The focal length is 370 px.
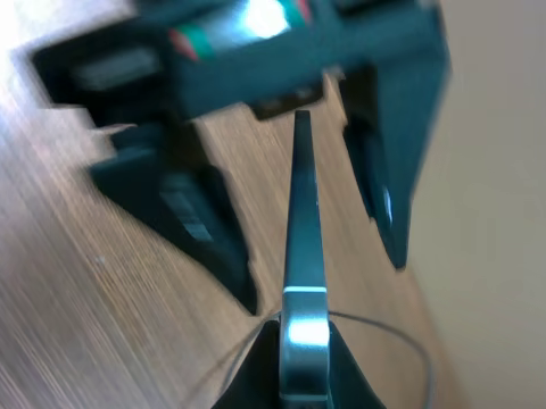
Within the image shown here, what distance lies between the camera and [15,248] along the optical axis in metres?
0.292

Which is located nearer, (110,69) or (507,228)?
(110,69)

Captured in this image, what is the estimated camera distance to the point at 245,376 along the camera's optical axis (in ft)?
0.214

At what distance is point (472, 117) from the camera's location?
406 millimetres

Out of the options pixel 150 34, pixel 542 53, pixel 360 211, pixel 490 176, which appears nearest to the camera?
pixel 150 34

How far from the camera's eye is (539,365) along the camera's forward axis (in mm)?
485

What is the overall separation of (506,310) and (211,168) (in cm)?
51.0

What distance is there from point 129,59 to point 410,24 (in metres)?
0.069

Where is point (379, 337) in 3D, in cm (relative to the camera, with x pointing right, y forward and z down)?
(15.3, 51.9, 19.2)

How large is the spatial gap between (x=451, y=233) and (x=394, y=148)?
45.0 cm

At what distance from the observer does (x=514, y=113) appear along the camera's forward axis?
372mm

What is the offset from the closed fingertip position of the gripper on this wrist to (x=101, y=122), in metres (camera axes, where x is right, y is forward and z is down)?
(-0.055, 0.012, -0.058)

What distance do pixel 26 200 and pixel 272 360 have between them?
0.299 meters

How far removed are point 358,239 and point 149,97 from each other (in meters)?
0.454

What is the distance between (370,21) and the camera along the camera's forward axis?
8.6 cm

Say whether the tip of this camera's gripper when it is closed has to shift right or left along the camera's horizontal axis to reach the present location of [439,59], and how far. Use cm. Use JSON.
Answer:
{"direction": "right", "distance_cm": 3.5}

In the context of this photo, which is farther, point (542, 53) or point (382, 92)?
point (542, 53)

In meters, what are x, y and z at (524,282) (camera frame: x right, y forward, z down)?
(0.325, 0.448, 0.100)

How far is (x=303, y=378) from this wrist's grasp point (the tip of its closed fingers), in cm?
3.1

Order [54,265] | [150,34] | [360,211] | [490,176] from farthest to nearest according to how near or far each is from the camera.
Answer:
[360,211], [490,176], [54,265], [150,34]

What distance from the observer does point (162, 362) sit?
0.341 metres

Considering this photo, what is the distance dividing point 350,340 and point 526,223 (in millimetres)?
262

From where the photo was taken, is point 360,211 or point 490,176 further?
point 360,211

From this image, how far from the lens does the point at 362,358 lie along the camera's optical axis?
49.3 cm

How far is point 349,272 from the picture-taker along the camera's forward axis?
0.500 metres

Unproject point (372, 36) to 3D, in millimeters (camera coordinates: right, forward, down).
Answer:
(24, 87, -41)

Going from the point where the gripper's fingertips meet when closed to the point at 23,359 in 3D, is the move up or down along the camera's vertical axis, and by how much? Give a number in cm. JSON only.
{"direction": "down", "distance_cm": 8.0}
